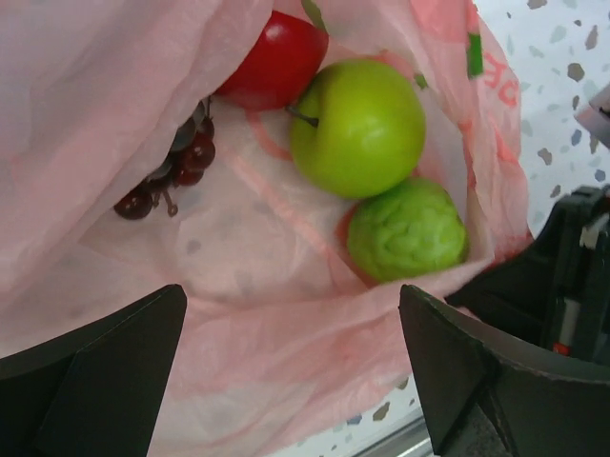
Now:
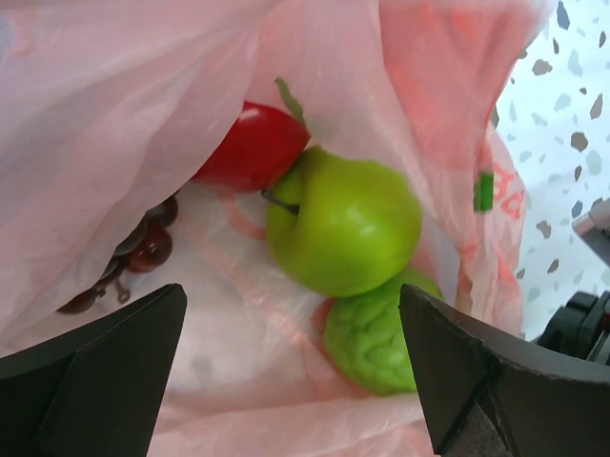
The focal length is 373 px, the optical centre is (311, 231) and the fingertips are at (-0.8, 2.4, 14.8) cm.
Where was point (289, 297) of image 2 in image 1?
[314, 210]
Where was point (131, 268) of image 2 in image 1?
[178, 180]
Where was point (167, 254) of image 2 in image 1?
[212, 163]
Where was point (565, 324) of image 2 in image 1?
[568, 203]
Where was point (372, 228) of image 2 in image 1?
[383, 130]
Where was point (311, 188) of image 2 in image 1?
[328, 99]
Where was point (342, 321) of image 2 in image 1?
[363, 223]
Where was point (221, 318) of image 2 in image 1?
[255, 231]
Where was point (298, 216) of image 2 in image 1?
[318, 128]
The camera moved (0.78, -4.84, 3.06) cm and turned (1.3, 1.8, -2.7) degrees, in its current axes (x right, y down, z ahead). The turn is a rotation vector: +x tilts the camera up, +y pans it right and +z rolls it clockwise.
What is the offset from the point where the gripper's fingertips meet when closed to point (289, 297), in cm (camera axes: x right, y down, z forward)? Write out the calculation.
Match in image 1: (314, 210)
Lens distortion: small
Without the rotation = (314, 210) rotated by (-1.3, -1.8, 2.7) degrees = (303, 218)
Shift in y = 218 - 297 = -79 px
Pixels from centre = 218 - 231 = -13 px
Depth = (focal length * move down - pixels from centre * move ahead) / shift = (373 * (-4.84) - (-13) * 3.06) / (-79) = (-1805.32 - (-39.78)) / (-79) = -1765.54 / (-79) = 22.3 cm
Right of the camera = (x - centre x) * depth / focal length = (289 - 311) * 22.3 / 373 = -1.3 cm
Down from the camera = (y - centre y) * depth / focal length = (297 - 231) * 22.3 / 373 = 3.9 cm
Offset = (right, down, depth) - fingertips = (-1.3, 3.9, 22.3) - (-0.8, 2.4, 14.8) = (-0.5, 1.5, 7.5) cm
Would closing now pinch that exact spot? no
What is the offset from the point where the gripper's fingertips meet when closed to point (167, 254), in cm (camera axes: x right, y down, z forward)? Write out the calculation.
Match in image 1: (212, 163)
Lens distortion: small
Without the rotation = (212, 163) rotated by (-1.3, -1.8, 2.7) degrees = (203, 166)
Shift in y = 166 - 254 = -88 px
Pixels from centre = 166 - 231 = -65 px
Depth = (focal length * move down - pixels from centre * move ahead) / shift = (373 * (-4.84) - (-65) * 3.06) / (-88) = (-1805.32 - (-198.9)) / (-88) = -1606.42 / (-88) = 18.3 cm
Right of the camera = (x - centre x) * depth / focal length = (167 - 311) * 18.3 / 373 = -7.1 cm
Down from the camera = (y - centre y) * depth / focal length = (254 - 231) * 18.3 / 373 = 1.1 cm
Offset = (right, down, depth) - fingertips = (-7.1, 1.1, 18.3) - (-0.8, 2.4, 14.8) = (-6.3, -1.3, 3.5) cm
Would closing now pinch that exact spot? no
